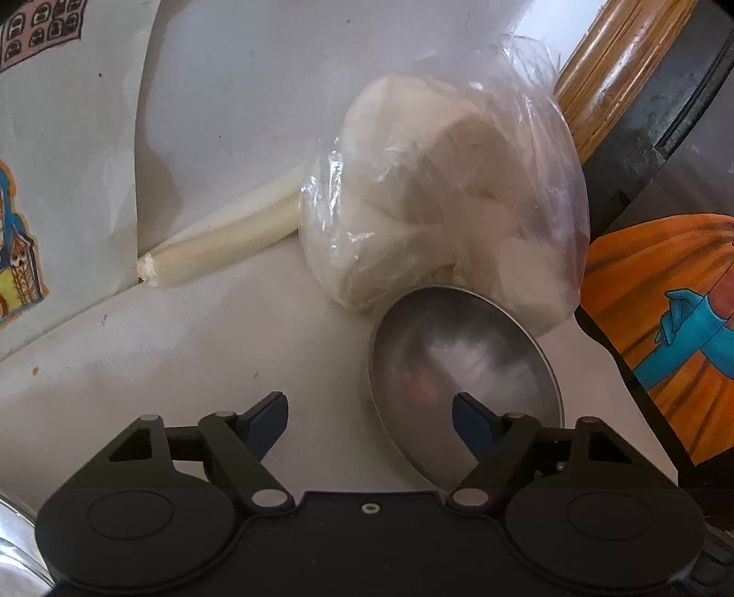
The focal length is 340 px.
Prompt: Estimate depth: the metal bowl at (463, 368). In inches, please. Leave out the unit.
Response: 7.8

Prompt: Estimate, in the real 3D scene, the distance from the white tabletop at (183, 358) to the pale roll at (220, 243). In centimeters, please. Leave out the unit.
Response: 7.1

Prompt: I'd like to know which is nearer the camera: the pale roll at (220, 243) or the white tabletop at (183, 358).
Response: white tabletop

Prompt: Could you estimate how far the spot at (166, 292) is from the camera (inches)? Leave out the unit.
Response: 6.7

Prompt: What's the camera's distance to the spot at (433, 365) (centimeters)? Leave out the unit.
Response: 18.8

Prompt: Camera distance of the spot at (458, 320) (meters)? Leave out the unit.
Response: 0.200

